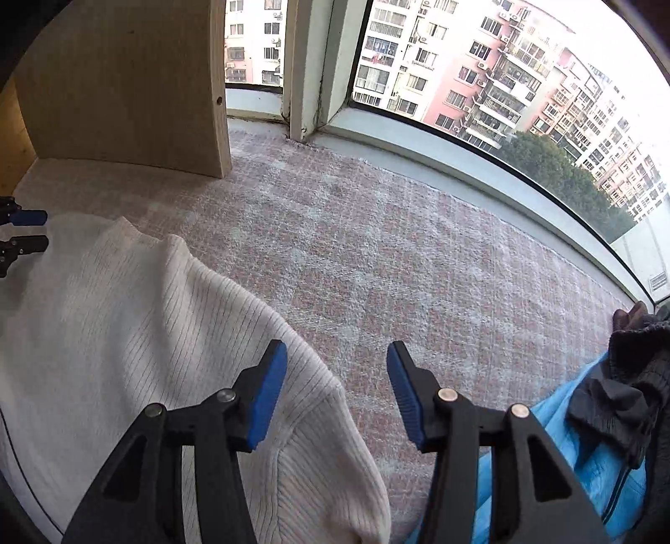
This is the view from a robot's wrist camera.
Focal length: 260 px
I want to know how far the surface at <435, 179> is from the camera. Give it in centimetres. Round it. Roughly 22 centimetres.
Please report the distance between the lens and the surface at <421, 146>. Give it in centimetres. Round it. Roughly 22 centimetres.
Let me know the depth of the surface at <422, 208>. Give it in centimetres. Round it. Roughly 20 centimetres.
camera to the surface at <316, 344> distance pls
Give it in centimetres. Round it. Roughly 15 centimetres.
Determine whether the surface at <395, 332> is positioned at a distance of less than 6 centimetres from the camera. No.
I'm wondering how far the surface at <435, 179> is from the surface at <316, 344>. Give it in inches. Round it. Roughly 7 inches.
